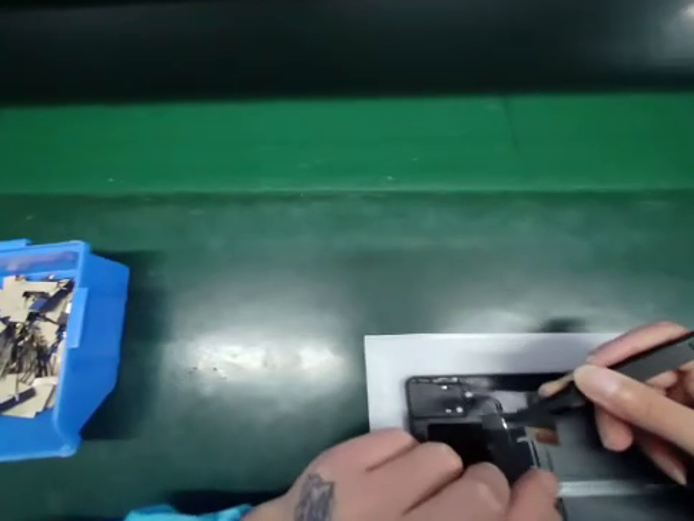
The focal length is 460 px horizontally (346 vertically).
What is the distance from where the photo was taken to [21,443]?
0.839ft

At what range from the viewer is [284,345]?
0.30 metres

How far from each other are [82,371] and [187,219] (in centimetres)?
13.9

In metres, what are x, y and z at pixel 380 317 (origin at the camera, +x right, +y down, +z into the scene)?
(0.019, 0.043, 0.303)

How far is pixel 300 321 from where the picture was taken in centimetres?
30.6

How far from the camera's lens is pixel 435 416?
0.939ft

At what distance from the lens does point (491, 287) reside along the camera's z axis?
0.31 m

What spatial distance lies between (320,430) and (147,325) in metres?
0.13

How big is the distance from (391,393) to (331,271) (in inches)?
3.77

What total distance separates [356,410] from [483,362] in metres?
0.08

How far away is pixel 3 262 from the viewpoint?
31.7cm

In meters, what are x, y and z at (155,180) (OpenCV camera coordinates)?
(-0.150, -0.082, 0.340)

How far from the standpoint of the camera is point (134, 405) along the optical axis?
30.0 centimetres

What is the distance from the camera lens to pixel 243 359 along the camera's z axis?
0.30 m

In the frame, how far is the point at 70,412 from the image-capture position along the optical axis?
24.4cm

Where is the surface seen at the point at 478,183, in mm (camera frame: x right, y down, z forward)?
(94, -75, 327)
